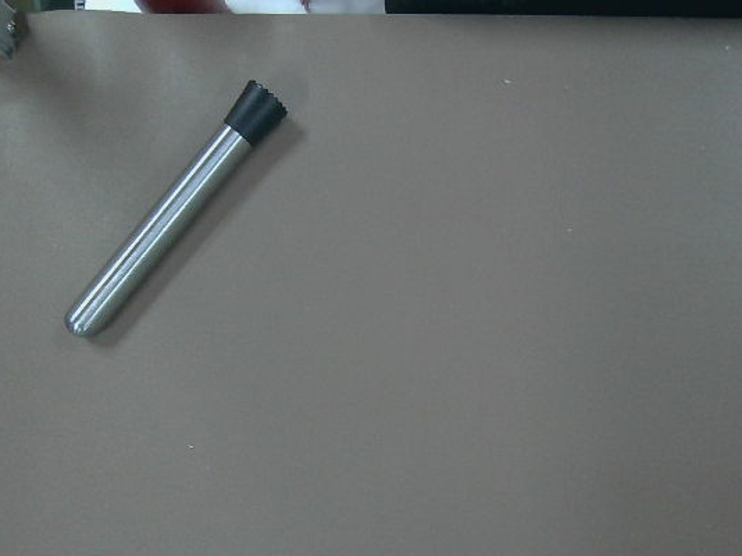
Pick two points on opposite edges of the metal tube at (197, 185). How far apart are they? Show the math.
Real size ~ 20.9 cm
Edges: (78, 336), (271, 94)
Apparent size = sqrt((271 - 78)**2 + (336 - 94)**2) = 310 px
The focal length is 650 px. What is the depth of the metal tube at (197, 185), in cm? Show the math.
Distance = focal length * real size / apparent size = 650 * 20.9 / 310 = 43.8 cm
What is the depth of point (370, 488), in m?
0.429
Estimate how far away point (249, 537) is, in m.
0.427
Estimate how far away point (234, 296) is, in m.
0.448
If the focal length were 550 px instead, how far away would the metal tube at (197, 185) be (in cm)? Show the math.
Distance = focal length * real size / apparent size = 550 * 20.9 / 310 = 37.1 cm
